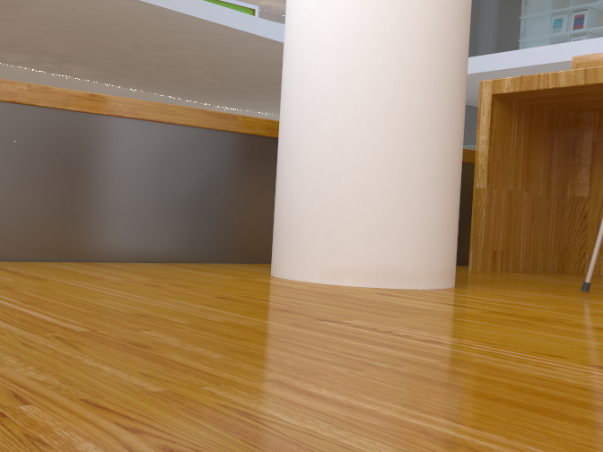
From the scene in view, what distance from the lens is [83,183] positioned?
191cm

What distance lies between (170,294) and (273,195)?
1013mm

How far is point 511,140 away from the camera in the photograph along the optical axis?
2.57 meters

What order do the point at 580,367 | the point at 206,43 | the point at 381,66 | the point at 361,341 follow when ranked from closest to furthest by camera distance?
1. the point at 580,367
2. the point at 361,341
3. the point at 381,66
4. the point at 206,43

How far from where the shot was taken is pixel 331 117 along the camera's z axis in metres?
1.68

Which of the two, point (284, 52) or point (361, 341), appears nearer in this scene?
point (361, 341)

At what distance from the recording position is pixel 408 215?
5.49 ft

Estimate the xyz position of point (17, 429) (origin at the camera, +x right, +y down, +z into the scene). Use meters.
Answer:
(-0.17, 0.12, 0.48)

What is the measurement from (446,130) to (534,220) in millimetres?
1063

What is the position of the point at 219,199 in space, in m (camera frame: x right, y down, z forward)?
(-0.22, -0.07, 2.17)

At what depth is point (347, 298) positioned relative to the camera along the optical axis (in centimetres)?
141

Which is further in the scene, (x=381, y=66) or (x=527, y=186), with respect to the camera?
(x=527, y=186)

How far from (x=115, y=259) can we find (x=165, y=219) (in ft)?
0.57

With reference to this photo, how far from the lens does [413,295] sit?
5.05 feet

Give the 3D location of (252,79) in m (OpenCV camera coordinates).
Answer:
(-0.76, -2.28, 12.34)

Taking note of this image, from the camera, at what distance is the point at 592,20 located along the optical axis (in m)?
9.28

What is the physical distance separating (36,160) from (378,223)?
0.81 metres

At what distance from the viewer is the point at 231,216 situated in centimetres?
219

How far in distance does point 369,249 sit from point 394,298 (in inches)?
8.6

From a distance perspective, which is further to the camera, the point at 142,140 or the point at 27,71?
the point at 27,71

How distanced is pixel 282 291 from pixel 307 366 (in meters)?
0.71

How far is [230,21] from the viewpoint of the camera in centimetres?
956

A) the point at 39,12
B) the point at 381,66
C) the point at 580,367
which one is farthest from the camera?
the point at 39,12
